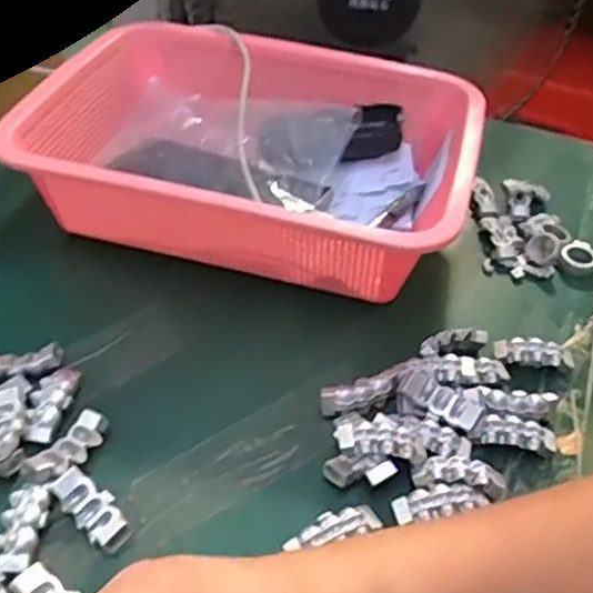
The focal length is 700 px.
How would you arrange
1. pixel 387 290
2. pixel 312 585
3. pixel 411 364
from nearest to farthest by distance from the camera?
pixel 312 585
pixel 411 364
pixel 387 290

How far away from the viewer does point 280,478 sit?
14.59 inches

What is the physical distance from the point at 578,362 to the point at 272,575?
0.962 feet

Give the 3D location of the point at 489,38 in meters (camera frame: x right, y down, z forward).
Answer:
(0.192, -0.257, 0.704)

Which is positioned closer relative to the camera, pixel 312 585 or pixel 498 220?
pixel 312 585

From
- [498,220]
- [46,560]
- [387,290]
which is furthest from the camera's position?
[498,220]

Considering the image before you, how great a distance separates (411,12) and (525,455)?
0.445 meters

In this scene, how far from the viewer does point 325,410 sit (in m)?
0.397

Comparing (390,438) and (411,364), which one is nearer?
(390,438)

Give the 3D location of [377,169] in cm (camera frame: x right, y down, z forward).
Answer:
(6.1, -9.6, 53.3)

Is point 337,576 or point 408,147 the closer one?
point 337,576

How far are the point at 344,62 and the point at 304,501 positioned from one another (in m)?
0.353

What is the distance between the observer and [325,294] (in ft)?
1.549

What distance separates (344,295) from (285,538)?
6.75 inches

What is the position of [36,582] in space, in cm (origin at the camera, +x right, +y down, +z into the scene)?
(-11.6, 12.7, 31.3)

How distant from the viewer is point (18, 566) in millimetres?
323

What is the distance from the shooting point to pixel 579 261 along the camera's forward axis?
49.8 cm

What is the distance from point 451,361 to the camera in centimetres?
40.3

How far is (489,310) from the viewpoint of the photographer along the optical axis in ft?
1.573

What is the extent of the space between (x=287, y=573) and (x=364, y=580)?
0.026 m

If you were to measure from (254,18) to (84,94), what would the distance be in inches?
14.05

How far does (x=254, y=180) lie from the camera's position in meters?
0.479

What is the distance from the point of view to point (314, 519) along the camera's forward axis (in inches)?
13.61
